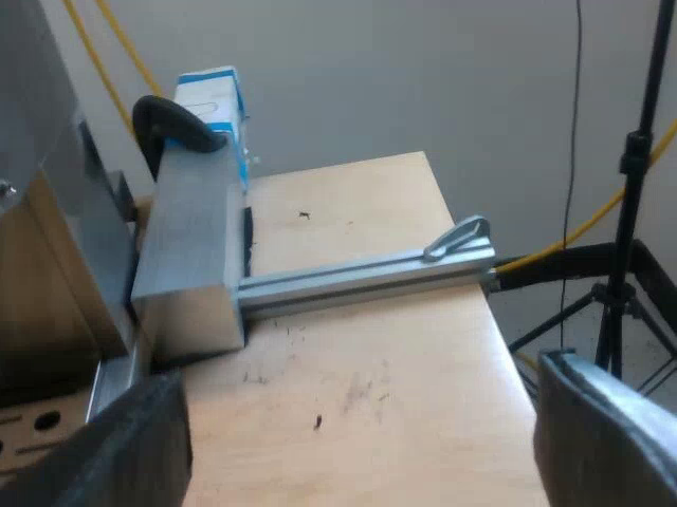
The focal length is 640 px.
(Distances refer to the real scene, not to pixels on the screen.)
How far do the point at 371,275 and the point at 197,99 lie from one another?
1.275ft

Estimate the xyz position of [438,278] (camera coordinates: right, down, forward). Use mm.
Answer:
(85, 13, 607)

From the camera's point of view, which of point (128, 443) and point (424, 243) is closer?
point (128, 443)

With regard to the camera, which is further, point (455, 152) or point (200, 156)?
point (455, 152)

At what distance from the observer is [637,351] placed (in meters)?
1.538

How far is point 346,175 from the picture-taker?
79.6cm

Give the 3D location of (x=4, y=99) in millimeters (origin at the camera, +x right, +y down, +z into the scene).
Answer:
(-189, -91, 360)

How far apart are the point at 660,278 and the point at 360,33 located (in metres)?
0.945

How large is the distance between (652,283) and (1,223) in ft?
5.071

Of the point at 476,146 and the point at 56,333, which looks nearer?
the point at 56,333

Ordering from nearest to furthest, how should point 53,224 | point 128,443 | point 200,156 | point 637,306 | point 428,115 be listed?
point 128,443, point 53,224, point 200,156, point 637,306, point 428,115

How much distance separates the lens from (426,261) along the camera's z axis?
600 millimetres

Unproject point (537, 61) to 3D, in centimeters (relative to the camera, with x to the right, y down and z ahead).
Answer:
(38.3, -41.1, 131.3)

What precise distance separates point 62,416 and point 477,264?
36.8cm

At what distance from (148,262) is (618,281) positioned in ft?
2.435

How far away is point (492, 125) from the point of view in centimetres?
138.4

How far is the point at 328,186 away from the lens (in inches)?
30.81

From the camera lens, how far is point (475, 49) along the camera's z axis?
4.215 feet

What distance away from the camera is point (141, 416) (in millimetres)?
91

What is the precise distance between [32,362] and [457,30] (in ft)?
3.378

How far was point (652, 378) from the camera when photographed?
4.769 ft

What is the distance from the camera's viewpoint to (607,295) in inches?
41.10

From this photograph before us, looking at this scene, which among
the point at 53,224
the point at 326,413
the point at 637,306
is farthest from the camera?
the point at 637,306
